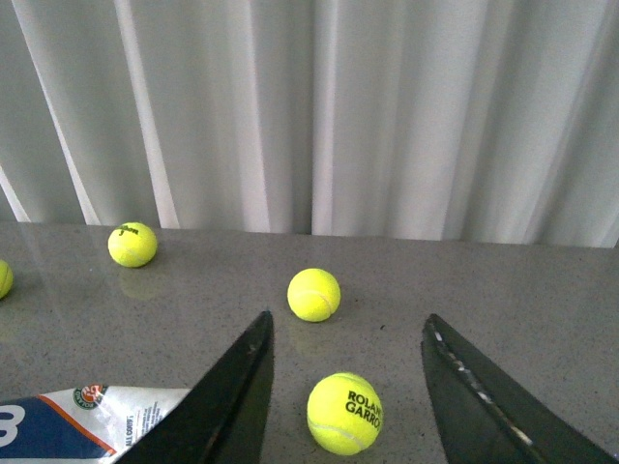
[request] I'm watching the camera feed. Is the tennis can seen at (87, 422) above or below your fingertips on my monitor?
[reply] below
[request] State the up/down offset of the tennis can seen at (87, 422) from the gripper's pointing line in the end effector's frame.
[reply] 212 mm down
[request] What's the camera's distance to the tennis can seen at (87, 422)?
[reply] 305 mm
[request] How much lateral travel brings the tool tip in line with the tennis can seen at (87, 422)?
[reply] 186 mm to the left
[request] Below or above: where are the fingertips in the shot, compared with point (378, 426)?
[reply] above
